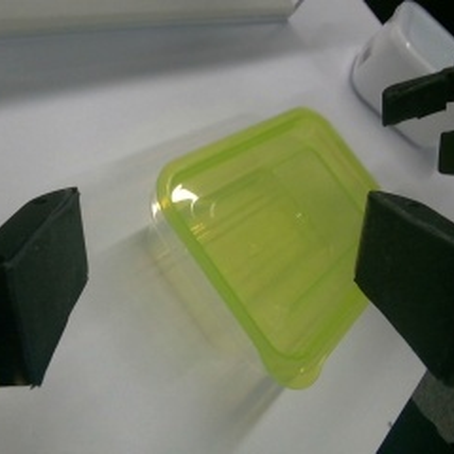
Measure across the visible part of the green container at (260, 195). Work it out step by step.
Actual size ≈ 10.9 cm
Edge pixels: (221, 141), (354, 321)
Size in pixels = sqrt((354 - 221)^2 + (321 - 141)^2) = 224 px
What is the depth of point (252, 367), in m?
0.22
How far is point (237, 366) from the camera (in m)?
0.21
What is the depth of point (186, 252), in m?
0.17
